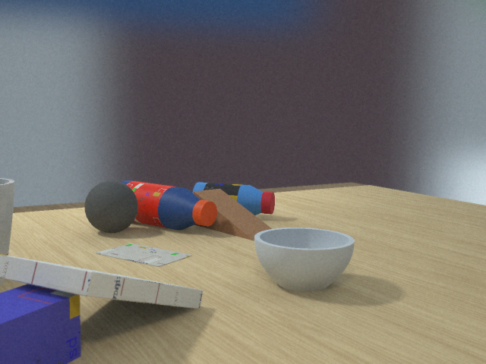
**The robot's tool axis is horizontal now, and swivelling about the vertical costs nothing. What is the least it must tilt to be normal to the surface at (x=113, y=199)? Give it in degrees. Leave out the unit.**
26

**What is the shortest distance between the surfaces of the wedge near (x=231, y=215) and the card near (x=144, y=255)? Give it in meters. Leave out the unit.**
0.097

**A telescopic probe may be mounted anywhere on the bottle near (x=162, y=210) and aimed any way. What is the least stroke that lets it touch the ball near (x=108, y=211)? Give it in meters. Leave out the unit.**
0.009

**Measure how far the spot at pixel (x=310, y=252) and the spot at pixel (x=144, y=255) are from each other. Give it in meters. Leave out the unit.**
0.203

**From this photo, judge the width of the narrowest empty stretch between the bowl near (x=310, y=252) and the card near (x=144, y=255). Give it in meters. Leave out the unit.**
0.099

